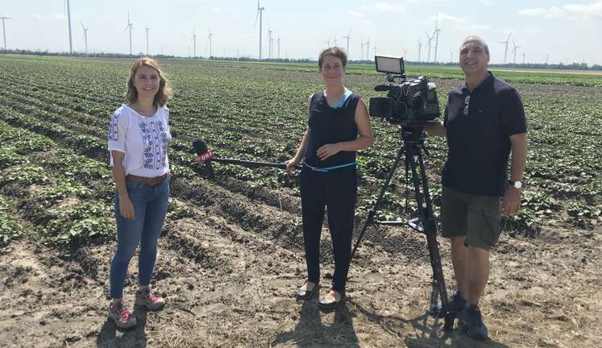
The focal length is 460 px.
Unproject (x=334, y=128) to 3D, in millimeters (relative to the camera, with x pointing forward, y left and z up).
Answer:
(4168, -308, 414)

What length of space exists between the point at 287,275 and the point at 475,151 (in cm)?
260

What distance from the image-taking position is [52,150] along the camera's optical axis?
11047 millimetres

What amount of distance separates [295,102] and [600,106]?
1768cm

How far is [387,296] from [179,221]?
135 inches

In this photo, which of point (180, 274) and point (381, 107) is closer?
point (381, 107)

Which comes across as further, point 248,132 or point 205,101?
point 205,101

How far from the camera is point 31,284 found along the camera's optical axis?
4.96 m

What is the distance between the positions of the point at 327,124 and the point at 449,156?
115 cm

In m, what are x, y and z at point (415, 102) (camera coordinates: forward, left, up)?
(4.04, -1.01, 0.63)

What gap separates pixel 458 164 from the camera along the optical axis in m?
4.04

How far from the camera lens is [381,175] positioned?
966 centimetres

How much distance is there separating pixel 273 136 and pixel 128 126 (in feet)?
34.3

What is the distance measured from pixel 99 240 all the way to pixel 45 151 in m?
6.34

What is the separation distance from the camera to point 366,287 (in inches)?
200

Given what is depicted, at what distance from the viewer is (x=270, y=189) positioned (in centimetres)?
830

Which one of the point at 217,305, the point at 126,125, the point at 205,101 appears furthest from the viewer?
the point at 205,101

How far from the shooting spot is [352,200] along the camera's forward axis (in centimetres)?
437

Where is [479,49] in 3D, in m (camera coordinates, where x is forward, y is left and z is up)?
(3.75, -1.46, 1.02)

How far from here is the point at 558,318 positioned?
4438mm

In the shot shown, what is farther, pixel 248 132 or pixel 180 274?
pixel 248 132

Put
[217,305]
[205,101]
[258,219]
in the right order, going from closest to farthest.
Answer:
[217,305] → [258,219] → [205,101]

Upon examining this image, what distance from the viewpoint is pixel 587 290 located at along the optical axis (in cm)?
502
